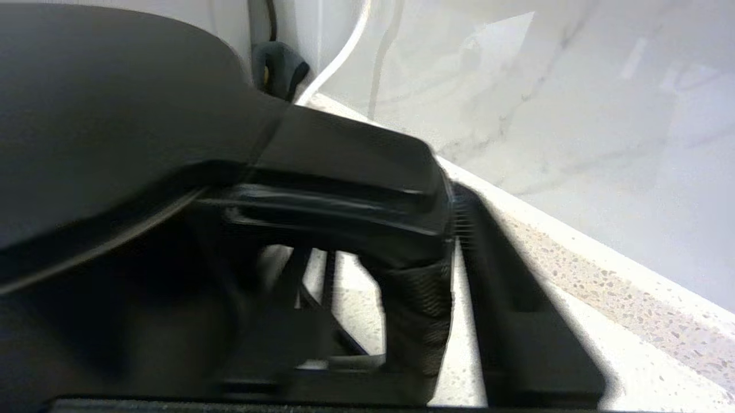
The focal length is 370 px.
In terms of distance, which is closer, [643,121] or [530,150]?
[643,121]

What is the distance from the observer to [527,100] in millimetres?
270

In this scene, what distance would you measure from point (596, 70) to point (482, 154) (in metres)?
0.10

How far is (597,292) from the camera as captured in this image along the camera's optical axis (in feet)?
0.90

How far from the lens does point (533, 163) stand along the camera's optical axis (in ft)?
0.94

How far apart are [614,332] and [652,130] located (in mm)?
143

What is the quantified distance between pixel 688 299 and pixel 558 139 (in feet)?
0.43

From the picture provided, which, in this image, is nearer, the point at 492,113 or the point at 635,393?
the point at 635,393

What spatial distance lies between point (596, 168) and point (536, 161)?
41mm

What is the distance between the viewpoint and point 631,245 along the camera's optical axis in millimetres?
265

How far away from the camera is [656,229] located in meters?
0.25

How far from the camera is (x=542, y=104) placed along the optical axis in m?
0.27

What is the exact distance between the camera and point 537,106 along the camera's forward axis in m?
0.27

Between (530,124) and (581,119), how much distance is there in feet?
0.11

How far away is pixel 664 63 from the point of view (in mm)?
210

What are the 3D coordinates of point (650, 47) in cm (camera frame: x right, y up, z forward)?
(16.1, 9.2, 21.1)

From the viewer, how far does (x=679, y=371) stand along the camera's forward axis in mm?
249

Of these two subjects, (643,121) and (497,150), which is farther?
(497,150)

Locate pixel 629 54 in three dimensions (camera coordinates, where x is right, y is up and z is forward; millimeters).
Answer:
(154, 92, 218)

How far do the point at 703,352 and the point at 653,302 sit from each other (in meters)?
0.04

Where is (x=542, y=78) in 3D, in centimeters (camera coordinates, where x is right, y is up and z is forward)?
(12.0, 9.0, 25.7)
